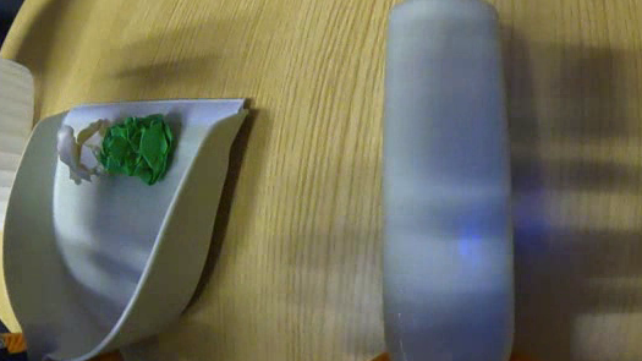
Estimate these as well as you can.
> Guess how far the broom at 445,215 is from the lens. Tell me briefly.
96 mm.
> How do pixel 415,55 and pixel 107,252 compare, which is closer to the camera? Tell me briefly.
Looks like pixel 415,55.
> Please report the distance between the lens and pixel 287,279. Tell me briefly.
Approximately 168 mm.
